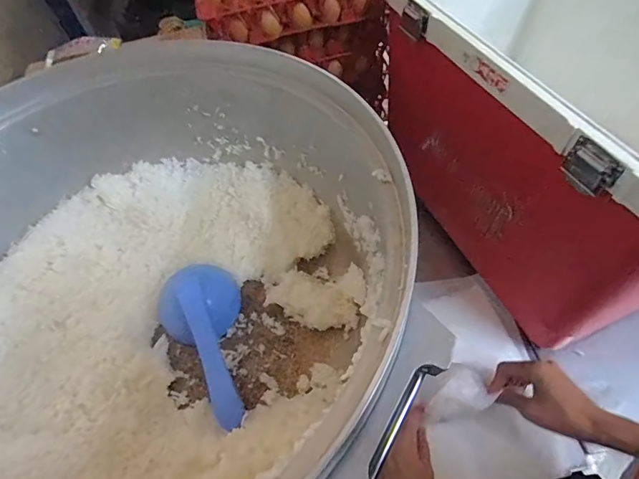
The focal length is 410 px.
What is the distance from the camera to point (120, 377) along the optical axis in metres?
0.419

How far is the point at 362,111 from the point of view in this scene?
13.66 inches

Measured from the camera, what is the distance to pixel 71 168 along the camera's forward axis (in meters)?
0.484

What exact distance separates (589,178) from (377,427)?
0.298 m

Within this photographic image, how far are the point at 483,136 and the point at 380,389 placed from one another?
1.200 ft

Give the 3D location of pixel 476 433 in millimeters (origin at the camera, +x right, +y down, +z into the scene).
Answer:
(219, 271, 568)

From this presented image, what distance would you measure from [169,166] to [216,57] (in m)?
0.166

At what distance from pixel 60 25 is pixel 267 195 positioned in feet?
3.124

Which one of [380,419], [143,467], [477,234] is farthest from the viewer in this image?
[477,234]

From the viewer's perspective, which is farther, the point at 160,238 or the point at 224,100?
the point at 160,238

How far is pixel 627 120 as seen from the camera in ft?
1.801

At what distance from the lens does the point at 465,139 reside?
52.8 cm

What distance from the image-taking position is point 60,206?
0.483 meters

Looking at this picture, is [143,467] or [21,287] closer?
[143,467]

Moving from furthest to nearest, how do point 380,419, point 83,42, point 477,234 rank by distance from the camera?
point 83,42 > point 477,234 > point 380,419

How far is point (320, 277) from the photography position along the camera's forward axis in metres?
0.499

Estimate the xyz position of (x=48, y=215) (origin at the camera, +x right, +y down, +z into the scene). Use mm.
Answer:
(-317, -28, 474)

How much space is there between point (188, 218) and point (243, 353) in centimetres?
18.5

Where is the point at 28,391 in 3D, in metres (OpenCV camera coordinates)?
(-0.284, 0.149, 0.396)

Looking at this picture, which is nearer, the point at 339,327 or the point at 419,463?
the point at 339,327

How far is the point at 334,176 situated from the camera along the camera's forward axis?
43.0 centimetres

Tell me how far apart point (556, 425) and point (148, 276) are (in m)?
0.511

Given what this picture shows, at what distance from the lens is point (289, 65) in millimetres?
393
